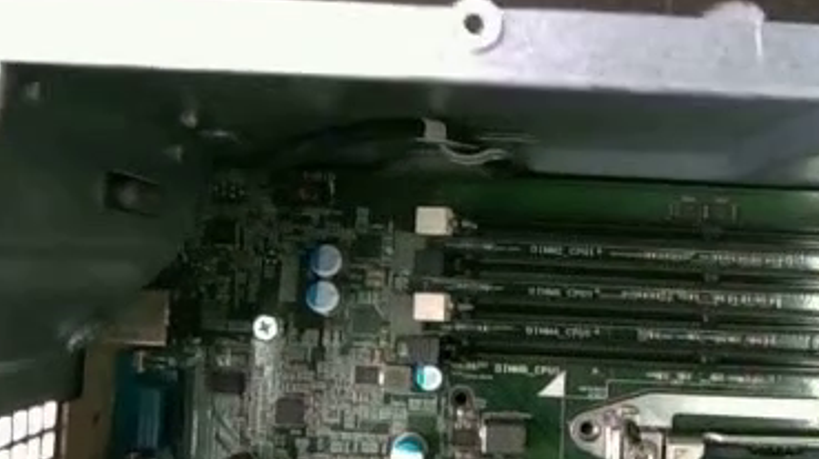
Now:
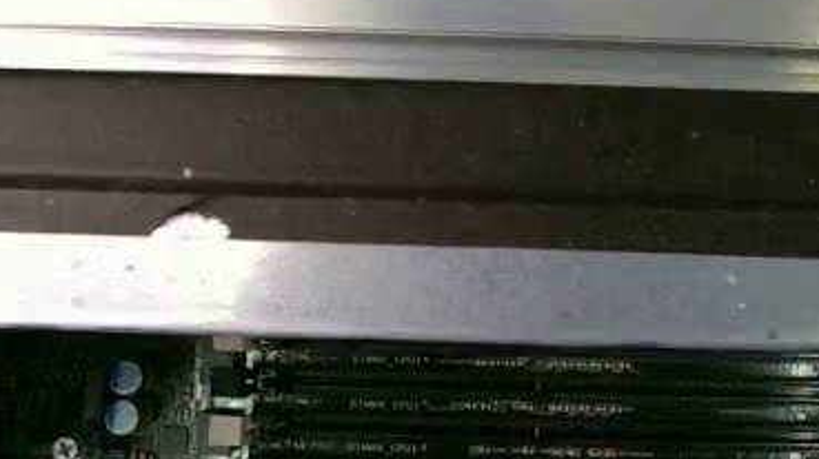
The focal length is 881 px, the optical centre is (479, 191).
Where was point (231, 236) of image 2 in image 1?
[768, 19]
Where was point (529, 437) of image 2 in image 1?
[696, 324]
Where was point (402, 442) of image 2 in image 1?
[577, 327]
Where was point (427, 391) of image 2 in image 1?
[601, 279]
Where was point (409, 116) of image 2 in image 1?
moved
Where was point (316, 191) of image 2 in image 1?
out of view
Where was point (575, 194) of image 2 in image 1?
out of view
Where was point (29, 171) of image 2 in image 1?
out of view
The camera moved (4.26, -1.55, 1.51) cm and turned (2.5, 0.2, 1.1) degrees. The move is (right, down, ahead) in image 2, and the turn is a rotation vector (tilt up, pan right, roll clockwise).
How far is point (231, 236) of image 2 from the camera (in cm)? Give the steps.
Match in image 1: (768, 19)
Lens distortion: small
With the camera's turn undone = (768, 19) rotated by (-2.5, -0.2, -1.1) degrees = (759, 53)
Disparity in x = 759 - 231 = 528 px
Pixels from centre = 759 - 479 = 280 px
Depth = (focal length · move right - pixels from centre · move ahead) / disparity = (881 · 4.26 - 280 · 1.51) / 528 = (3753.06 - 422.8) / 528 = 3330.26 / 528 = 6.3 cm
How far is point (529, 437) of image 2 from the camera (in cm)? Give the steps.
Match in image 1: (696, 324)
Lens distortion: small
With the camera's turn undone = (696, 324) rotated by (-2.5, -0.2, -1.1) degrees = (697, 359)
Disparity in x = 697 - 529 = 168 px
Pixels from centre = 697 - 479 = 218 px
Depth = (focal length · move right - pixels from centre · move ahead) / disparity = (881 · 4.26 - 218 · 1.51) / 168 = (3753.06 - 329.18) / 168 = 3423.88 / 168 = 20.4 cm
